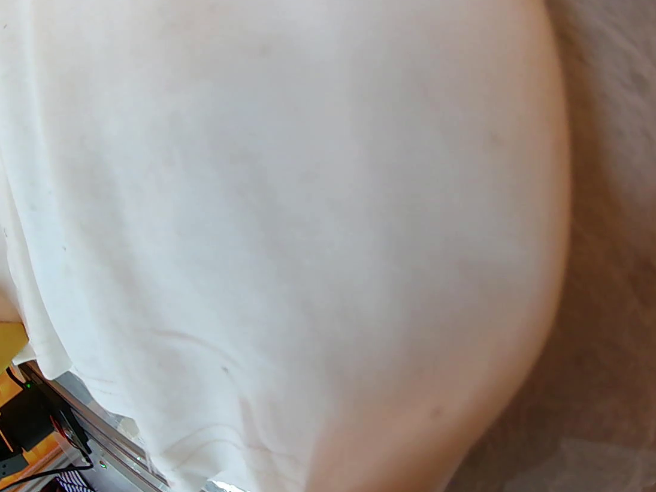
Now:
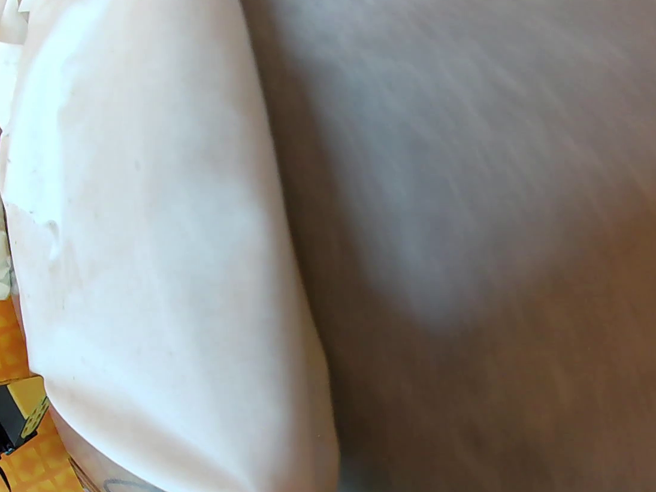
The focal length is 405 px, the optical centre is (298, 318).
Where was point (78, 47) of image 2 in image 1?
out of view
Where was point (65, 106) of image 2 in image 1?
out of view
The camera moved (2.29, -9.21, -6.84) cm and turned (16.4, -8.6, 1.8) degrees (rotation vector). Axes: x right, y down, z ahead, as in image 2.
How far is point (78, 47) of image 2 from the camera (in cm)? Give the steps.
Same point in image 1: out of view, so can't triangulate
Estimated depth ≈ 10.5 cm
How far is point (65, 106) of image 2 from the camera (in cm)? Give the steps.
Same point in image 1: out of view, so can't triangulate
Estimated depth ≈ 12.1 cm
